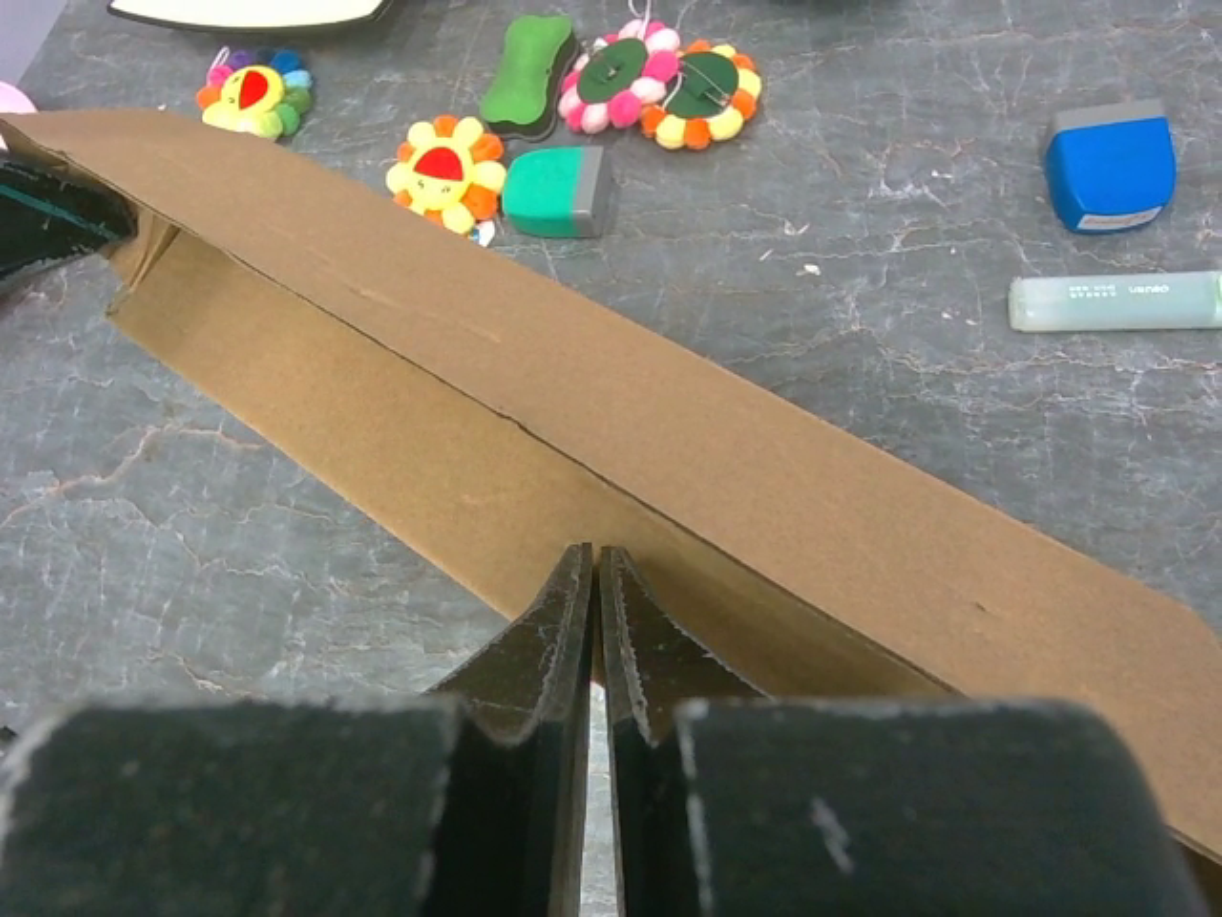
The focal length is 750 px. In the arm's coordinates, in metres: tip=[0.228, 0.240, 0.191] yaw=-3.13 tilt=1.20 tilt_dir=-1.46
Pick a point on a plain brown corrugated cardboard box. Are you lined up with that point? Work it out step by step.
Plain brown corrugated cardboard box: pixel (413, 325)
Spot straight below the gripper: (708, 641)
Offset right in the image ~ -0.031 m
Offset up in the image ~ 0.043 m
Image right, in the arm's axes = (cos(yaw), sin(yaw)) = (cos(-3.13), sin(-3.13)) = (-1.000, -0.012)
Image up, in the arm's axes = (-sin(yaw), cos(yaw)) = (0.012, -1.000)
Move = offset right * image right + offset up * image up = -0.031 * (-1.000, -0.012) + 0.043 * (0.012, -1.000) = (0.032, -0.043) m
Target = tip + move = (0.228, 0.240) + (0.032, -0.043) = (0.260, 0.197) m
Distance to move = sqrt(0.032**2 + (-0.043)**2) = 0.054 m
Lined up (within 0.02 m)? 0.054 >= 0.02, so no
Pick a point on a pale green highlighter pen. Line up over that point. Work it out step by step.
Pale green highlighter pen: pixel (1127, 300)
Spot straight below the gripper: (708, 641)
Offset right in the image ~ 0.180 m
Offset up in the image ~ 0.129 m
Image right, in the arm's axes = (cos(yaw), sin(yaw)) = (cos(-3.13), sin(-3.13)) = (-1.000, -0.012)
Image up, in the arm's axes = (-sin(yaw), cos(yaw)) = (0.012, -1.000)
Move = offset right * image right + offset up * image up = 0.180 * (-1.000, -0.012) + 0.129 * (0.012, -1.000) = (-0.178, -0.131) m
Target = tip + move = (0.228, 0.240) + (-0.178, -0.131) = (0.050, 0.109) m
Distance to move = sqrt((-0.178)**2 + (-0.131)**2) = 0.221 m
Already lined up (within 0.02 m)? 0.221 >= 0.02, so no
